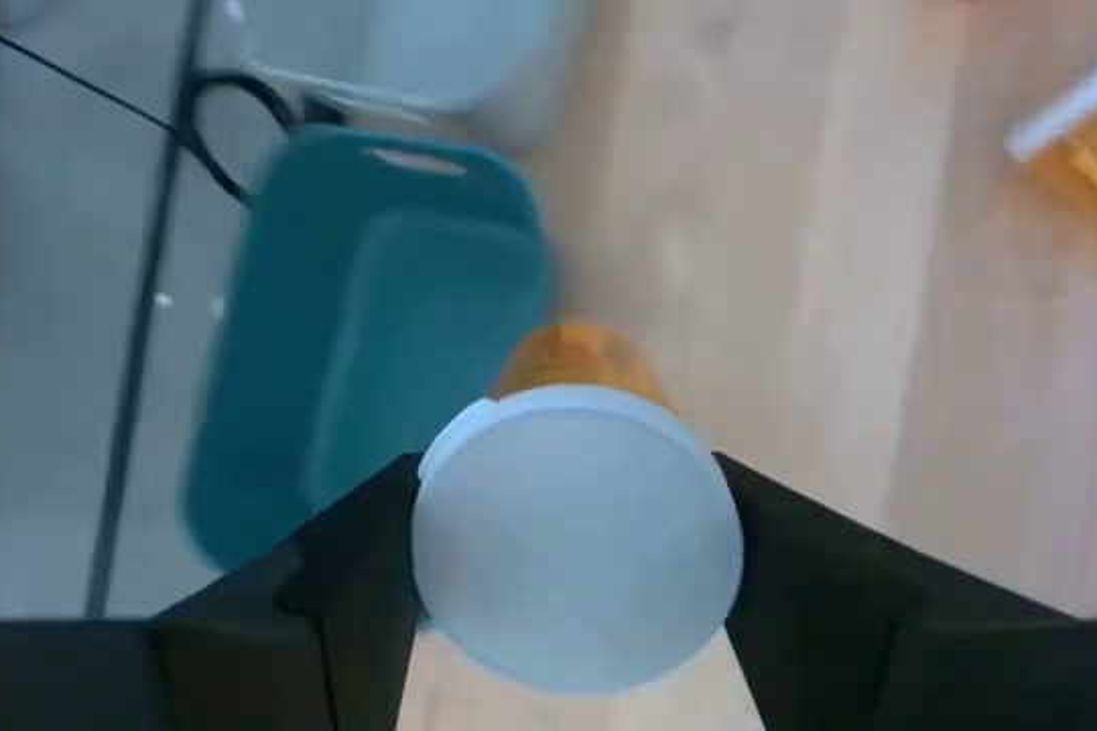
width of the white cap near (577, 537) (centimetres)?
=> 4.3 centimetres
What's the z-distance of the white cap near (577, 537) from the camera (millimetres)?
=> 86 millimetres
